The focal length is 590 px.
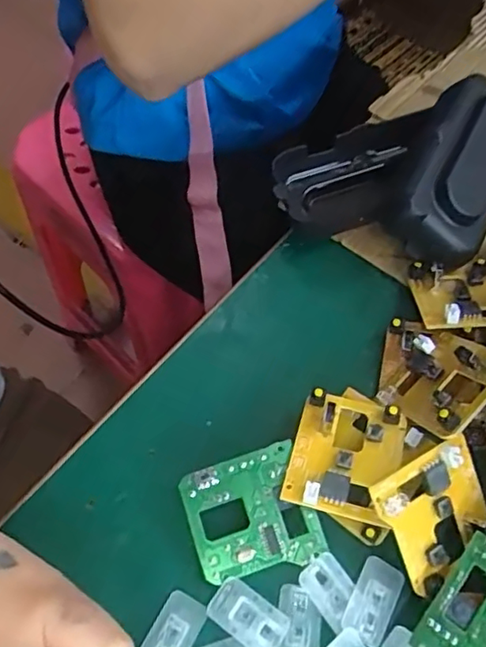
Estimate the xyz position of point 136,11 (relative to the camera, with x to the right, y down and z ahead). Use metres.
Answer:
(-0.052, -0.153, 0.285)

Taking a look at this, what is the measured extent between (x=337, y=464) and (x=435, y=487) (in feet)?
0.117

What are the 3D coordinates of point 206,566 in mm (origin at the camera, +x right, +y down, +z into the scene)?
(-13, 89, 219)

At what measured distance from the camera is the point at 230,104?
1.612ft

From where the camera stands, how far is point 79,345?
3.722ft

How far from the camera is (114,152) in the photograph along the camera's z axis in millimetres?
515

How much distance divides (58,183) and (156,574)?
54.4 cm

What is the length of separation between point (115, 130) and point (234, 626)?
420mm

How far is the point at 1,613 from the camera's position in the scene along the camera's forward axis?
178 mm

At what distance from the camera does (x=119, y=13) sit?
29.0 cm

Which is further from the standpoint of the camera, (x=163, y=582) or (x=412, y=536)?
(x=163, y=582)

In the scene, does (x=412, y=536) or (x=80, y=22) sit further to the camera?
(x=80, y=22)

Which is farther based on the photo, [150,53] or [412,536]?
[150,53]

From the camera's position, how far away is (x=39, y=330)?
114.0 cm

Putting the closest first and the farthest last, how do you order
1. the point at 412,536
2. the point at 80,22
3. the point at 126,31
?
the point at 412,536 < the point at 126,31 < the point at 80,22

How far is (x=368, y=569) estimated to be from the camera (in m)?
0.218

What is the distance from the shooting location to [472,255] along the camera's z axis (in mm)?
270

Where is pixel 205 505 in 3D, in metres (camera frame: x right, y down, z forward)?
(-0.014, 0.069, 0.225)

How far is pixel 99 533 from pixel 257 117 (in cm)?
38.2

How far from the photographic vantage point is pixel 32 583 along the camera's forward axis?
0.621 feet

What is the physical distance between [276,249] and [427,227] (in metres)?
0.077

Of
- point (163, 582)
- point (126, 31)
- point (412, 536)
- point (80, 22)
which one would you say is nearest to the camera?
point (412, 536)

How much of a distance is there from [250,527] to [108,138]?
0.402m
